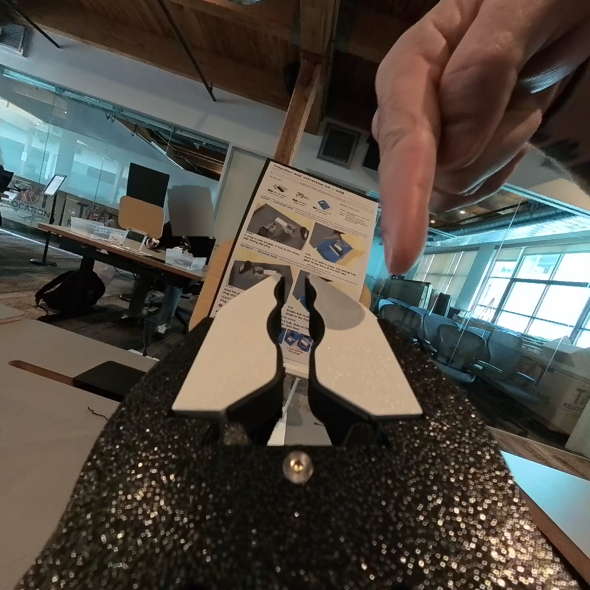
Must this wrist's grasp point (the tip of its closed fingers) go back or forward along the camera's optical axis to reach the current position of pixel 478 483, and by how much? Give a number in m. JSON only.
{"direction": "back", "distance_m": 0.093}

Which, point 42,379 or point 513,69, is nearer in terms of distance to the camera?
point 513,69

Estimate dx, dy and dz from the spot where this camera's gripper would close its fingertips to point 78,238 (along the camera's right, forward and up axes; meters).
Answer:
(-1.493, 1.566, 0.378)

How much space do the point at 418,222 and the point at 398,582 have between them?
0.318 ft

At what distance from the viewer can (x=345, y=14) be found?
2.29 m

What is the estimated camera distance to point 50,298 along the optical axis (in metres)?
2.06

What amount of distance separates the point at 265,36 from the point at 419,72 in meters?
4.14

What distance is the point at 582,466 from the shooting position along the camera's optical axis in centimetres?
259.1

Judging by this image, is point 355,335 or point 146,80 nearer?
point 355,335

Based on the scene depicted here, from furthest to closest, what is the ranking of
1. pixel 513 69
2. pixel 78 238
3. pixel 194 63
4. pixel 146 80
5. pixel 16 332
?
pixel 146 80 > pixel 194 63 > pixel 78 238 > pixel 16 332 > pixel 513 69

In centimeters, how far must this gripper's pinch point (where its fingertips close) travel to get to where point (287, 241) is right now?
39.7

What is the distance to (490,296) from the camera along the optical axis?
485.3 cm

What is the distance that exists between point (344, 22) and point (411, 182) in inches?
132.04

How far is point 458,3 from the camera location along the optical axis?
0.312 feet

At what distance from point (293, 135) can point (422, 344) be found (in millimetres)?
3053

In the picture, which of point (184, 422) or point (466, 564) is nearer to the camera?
point (466, 564)

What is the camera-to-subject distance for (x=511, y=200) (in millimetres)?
4005

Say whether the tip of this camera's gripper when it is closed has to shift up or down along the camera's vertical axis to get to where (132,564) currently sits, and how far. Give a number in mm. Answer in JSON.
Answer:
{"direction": "down", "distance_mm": 51}

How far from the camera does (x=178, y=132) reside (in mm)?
3851

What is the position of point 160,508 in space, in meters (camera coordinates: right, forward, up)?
(-0.024, 0.044, -0.038)

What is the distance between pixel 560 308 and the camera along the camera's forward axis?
3751 millimetres

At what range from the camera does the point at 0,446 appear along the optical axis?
13.26 inches

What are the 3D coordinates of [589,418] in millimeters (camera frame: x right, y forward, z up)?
(3389, 2852, -1421)

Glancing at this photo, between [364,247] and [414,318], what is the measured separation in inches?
121.64

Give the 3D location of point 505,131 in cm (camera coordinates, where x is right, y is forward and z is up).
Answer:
(8.6, 10.1, 6.7)

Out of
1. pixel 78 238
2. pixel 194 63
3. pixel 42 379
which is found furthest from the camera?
pixel 194 63

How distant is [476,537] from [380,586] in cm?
1.8
